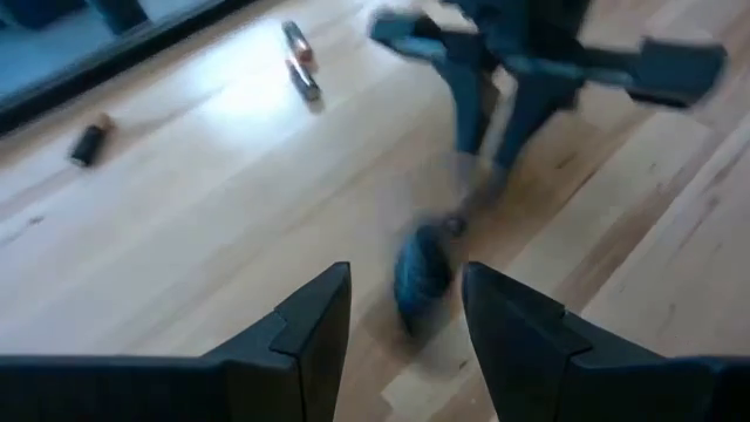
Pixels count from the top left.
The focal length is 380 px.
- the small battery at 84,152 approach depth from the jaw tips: 18.9 cm
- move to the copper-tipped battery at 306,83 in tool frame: 6.7 cm to the left, 5.0 cm up, 22.2 cm forward
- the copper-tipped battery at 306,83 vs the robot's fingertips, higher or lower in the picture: higher
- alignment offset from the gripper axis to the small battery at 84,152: 23.5 cm to the left, 0.1 cm up
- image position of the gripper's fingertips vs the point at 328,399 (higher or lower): higher
